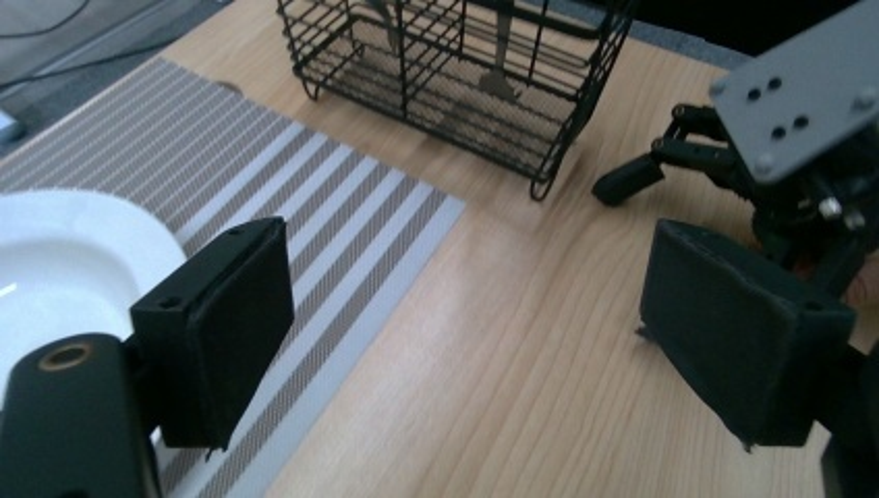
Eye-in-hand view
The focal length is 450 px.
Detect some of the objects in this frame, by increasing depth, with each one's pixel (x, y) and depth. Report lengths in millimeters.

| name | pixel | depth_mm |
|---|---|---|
| white plate | [73, 262] | 257 |
| gray striped placemat | [206, 158] | 319 |
| black wire basket | [511, 84] | 350 |

